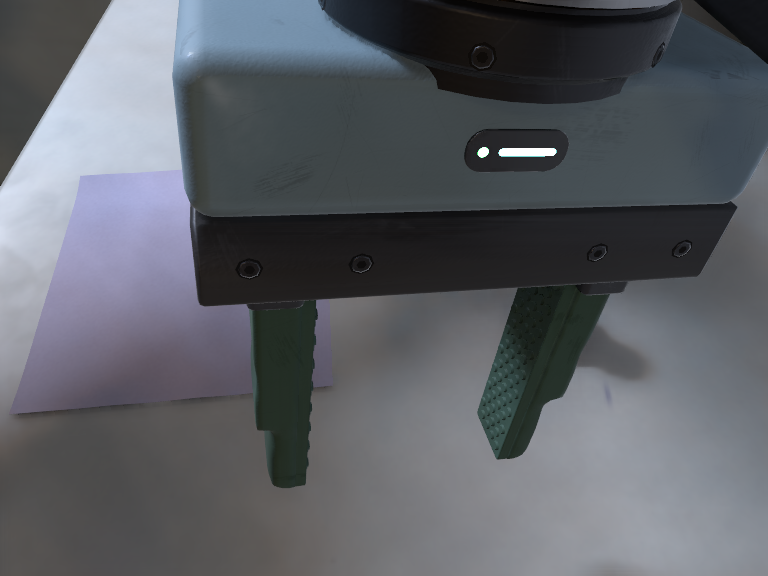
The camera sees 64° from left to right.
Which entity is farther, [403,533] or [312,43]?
[403,533]

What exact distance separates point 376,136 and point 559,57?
0.030 meters

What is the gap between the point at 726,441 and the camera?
270mm

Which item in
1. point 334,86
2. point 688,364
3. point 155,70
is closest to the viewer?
point 334,86

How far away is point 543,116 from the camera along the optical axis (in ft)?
0.338

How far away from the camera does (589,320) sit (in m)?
0.162

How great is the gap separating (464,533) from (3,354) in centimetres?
23.8

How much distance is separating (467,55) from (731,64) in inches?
2.18

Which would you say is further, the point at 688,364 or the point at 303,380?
the point at 688,364

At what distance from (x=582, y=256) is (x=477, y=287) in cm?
2.3

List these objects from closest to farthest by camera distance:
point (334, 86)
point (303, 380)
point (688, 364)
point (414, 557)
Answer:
point (334, 86), point (303, 380), point (414, 557), point (688, 364)

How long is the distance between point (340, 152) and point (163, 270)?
26.2 centimetres

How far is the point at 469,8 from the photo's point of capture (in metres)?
0.085

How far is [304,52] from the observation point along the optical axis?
0.091 m

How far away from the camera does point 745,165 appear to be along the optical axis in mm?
120

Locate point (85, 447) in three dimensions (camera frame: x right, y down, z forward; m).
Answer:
(-0.134, 0.071, 0.275)

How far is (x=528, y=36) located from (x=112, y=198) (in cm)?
33.9

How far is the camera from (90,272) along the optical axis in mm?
335

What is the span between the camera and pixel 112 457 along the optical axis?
10.69 inches

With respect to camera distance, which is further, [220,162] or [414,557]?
[414,557]

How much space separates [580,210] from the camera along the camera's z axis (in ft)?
0.393

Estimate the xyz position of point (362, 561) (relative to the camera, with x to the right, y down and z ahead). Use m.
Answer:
(-0.009, 0.108, 0.243)

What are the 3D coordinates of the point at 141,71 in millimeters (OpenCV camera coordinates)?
(-178, -159, 449)
